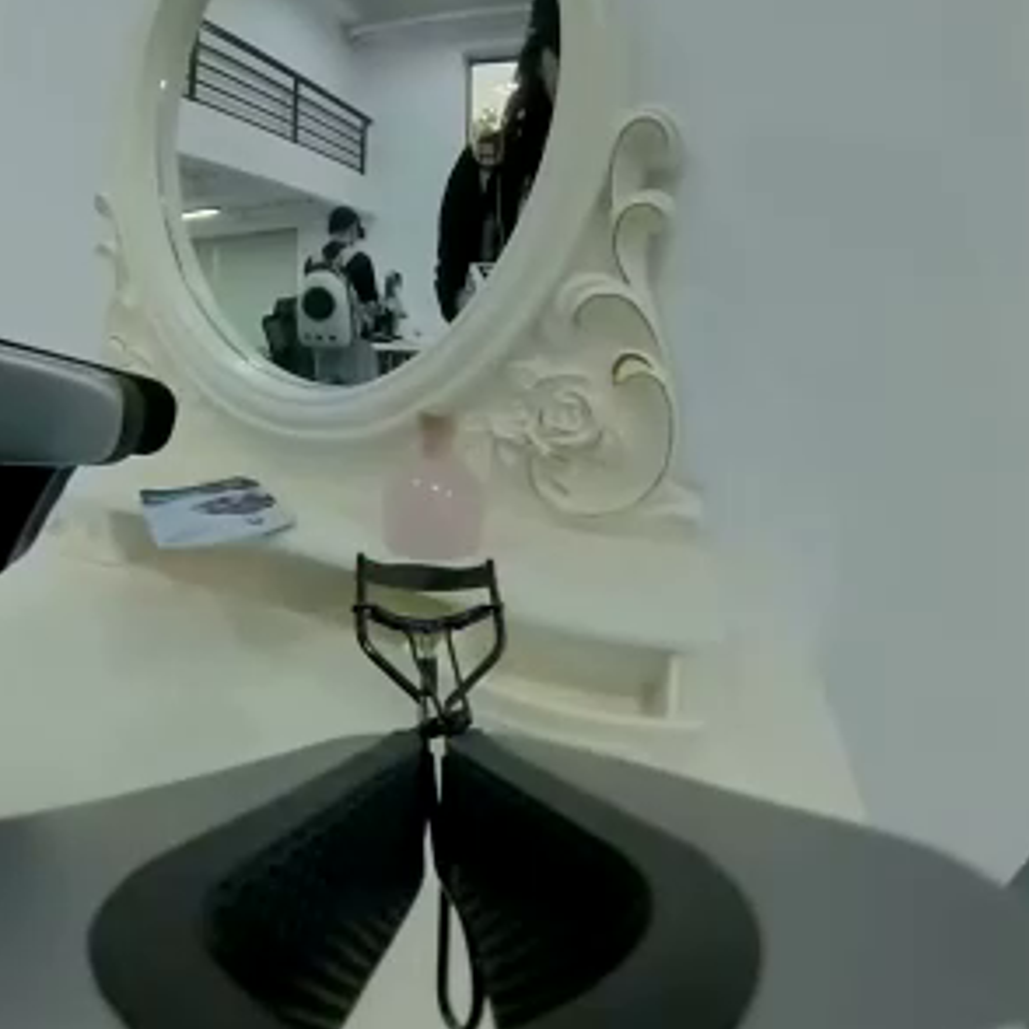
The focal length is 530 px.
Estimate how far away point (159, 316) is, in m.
0.537
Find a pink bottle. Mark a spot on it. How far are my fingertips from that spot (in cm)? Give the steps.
Where the fingertips would meet: pixel (407, 719), depth ≈ 10.7 cm
Pink bottle: pixel (432, 502), depth ≈ 37.5 cm
Forward = object depth − fingertip depth = 37.5 − 10.7 = 26.8 cm
Right of the fingertips ≈ 0.1 cm
Down from the fingertips ≈ -3.0 cm
Total distance = √(forward² + right² + down²) = √(26.8² + 0.1² + (-3.0)²) = 27.0 cm
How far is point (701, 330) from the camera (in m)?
0.355
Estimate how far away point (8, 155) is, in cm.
67.2
